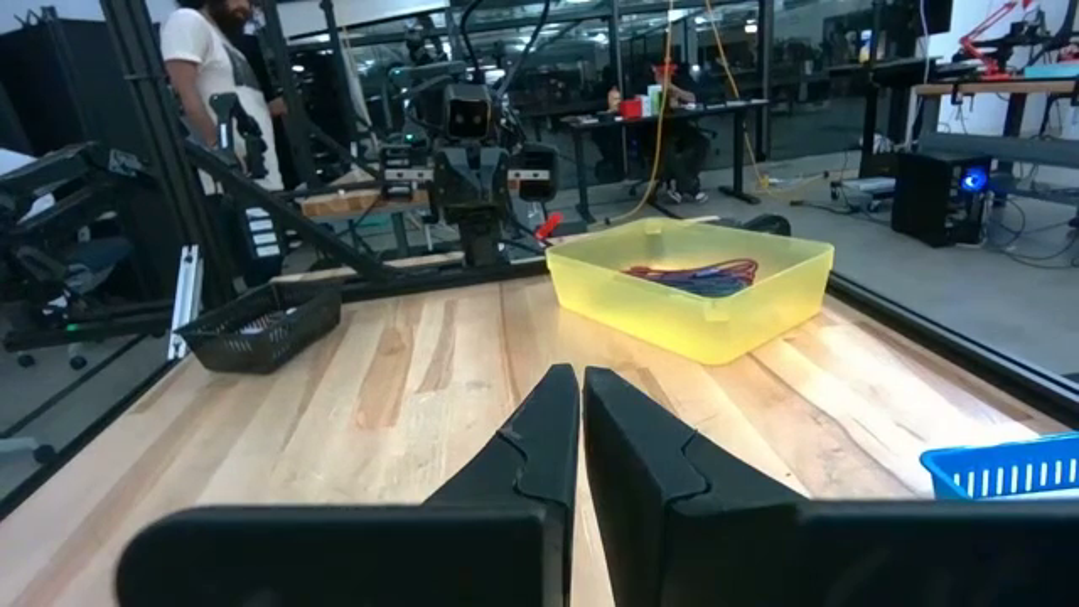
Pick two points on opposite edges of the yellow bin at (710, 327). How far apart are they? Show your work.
Real span ≈ 27.9 cm
Opposite edges: (551, 270), (819, 311)
Apparent span = sqrt((819 - 551)^2 + (311 - 270)^2) = 271 px
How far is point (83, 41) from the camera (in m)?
2.929
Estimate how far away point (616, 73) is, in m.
4.285
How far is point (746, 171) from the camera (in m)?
4.930
